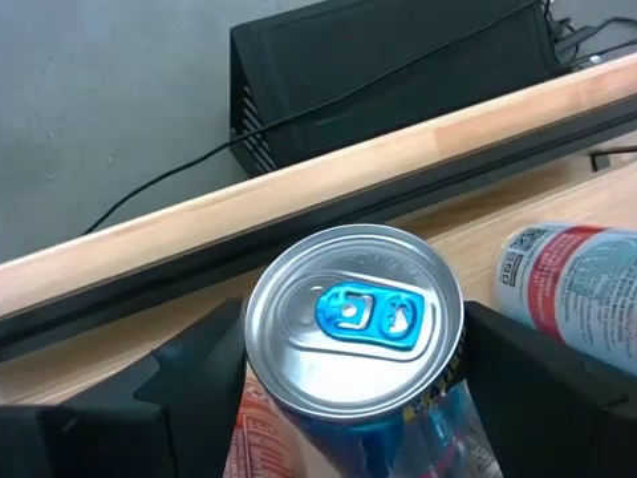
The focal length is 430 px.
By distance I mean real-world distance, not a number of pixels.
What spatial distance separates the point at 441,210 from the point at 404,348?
16.9cm

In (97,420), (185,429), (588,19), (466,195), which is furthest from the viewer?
(588,19)

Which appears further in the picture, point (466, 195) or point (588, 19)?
point (588, 19)

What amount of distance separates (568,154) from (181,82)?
0.91 metres

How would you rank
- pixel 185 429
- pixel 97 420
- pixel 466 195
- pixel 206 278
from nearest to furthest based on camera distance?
pixel 97 420
pixel 185 429
pixel 206 278
pixel 466 195

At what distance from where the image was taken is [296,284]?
10.3cm

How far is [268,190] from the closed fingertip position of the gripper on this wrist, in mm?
135

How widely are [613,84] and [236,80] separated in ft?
1.49

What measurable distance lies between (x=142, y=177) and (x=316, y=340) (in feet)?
3.26

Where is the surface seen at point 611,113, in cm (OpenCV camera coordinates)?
(17.1, -7.3, 25.1)

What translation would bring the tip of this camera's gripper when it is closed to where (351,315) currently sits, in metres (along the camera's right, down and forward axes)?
(-0.002, -0.003, -0.015)

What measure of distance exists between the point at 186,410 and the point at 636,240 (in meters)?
0.17

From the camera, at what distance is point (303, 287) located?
4.01 inches

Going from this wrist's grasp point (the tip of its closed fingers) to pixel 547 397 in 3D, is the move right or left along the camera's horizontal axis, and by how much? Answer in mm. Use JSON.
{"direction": "right", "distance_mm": 29}

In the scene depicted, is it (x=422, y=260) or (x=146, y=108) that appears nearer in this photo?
(x=422, y=260)

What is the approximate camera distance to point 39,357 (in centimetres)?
21.9

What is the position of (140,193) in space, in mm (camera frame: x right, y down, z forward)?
(-411, -105, 985)

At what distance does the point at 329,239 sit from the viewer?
109 mm

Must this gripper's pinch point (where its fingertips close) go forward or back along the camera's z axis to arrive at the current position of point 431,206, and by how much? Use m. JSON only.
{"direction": "forward", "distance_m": 0.133}

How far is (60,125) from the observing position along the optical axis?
94.3cm

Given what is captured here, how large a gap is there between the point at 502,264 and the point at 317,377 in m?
0.15

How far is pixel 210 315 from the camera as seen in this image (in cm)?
9.5

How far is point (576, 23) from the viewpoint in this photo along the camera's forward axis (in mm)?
1122

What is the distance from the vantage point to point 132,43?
3.129 ft

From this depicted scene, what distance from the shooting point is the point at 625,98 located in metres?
0.26

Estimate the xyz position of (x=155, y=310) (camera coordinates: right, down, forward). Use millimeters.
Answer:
(-85, 37, 224)

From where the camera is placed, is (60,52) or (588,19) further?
(588,19)
